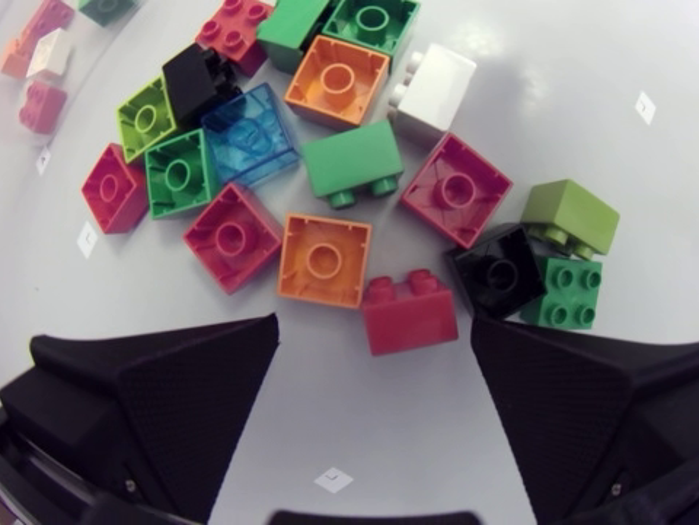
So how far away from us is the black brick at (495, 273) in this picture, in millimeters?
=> 123 mm.
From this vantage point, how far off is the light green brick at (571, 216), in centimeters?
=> 10.2 cm.
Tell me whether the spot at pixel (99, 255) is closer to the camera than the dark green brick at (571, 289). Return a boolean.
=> False
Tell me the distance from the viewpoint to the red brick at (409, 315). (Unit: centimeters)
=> 11.1 cm.
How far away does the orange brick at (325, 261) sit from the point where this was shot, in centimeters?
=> 12.5 cm.
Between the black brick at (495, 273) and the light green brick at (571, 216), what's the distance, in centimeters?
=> 3.8 cm.
